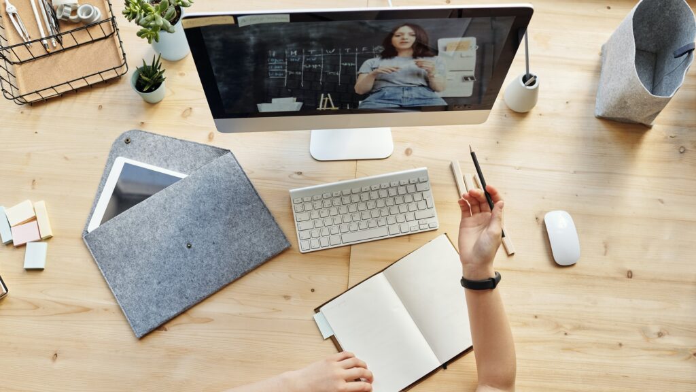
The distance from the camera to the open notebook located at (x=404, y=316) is 1.28 m.
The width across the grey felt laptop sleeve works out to 0.34 m.
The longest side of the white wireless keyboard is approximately 0.28 m.
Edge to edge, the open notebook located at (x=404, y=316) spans 0.25 m.
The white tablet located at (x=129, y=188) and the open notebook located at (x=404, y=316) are 0.62 m apart.
